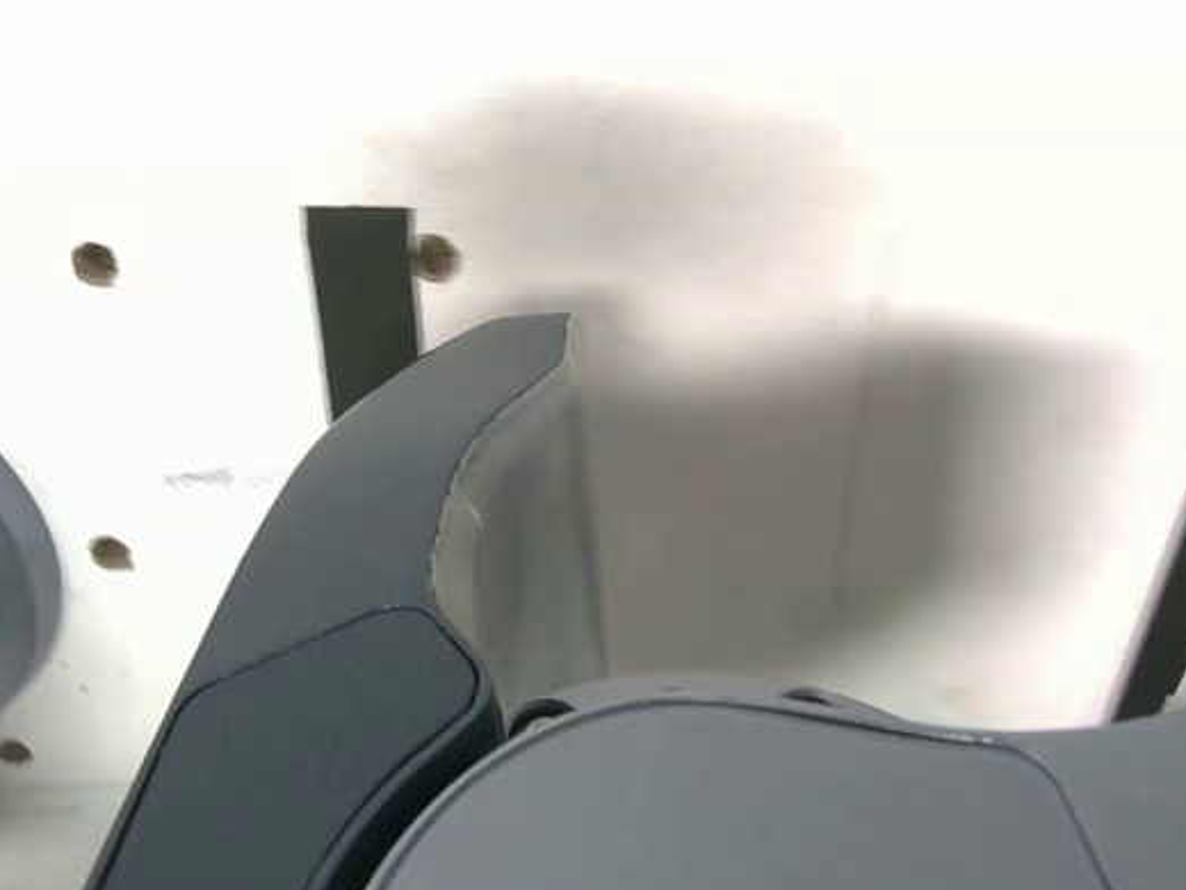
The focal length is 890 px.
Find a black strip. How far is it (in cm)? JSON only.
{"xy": [356, 243], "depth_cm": 16.8}
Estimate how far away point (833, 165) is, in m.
0.165
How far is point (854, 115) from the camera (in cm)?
16.1
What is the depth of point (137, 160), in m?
0.160
